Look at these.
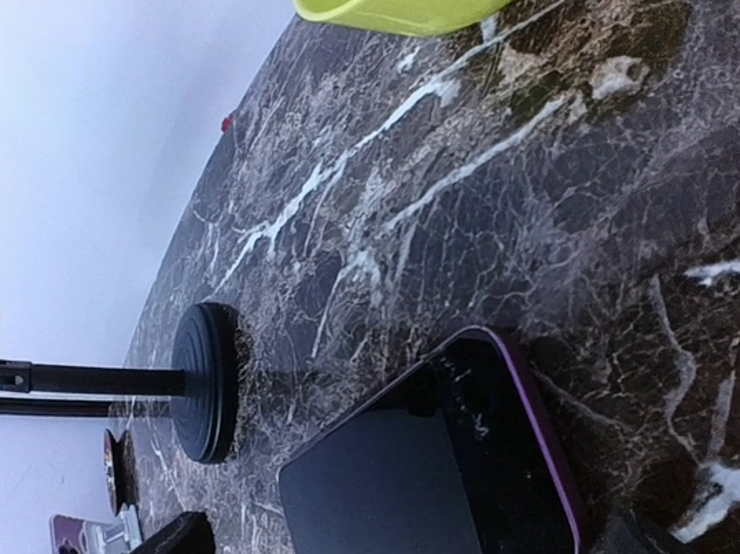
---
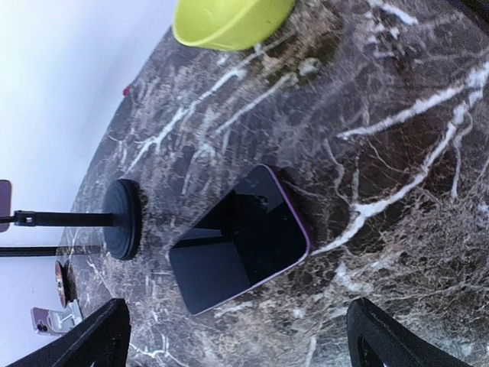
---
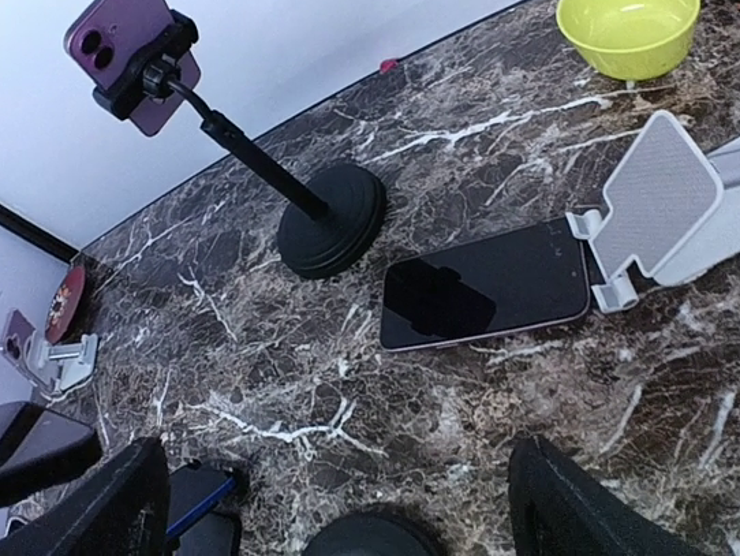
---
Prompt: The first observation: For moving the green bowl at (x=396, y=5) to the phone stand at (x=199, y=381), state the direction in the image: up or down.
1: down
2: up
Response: 1

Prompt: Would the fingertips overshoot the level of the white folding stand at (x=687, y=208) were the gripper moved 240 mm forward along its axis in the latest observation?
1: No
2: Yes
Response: 2

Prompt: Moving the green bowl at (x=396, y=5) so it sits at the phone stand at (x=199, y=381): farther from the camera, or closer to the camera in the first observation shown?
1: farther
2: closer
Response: 1

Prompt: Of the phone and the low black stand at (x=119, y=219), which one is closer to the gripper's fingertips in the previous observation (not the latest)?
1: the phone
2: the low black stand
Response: 1

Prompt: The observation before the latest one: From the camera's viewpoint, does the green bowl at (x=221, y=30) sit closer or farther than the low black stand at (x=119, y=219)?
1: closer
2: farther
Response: 1

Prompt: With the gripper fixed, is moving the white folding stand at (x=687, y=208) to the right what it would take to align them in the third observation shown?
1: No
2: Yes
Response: 1

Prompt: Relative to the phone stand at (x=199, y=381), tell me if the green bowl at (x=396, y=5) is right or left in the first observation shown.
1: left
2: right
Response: 2

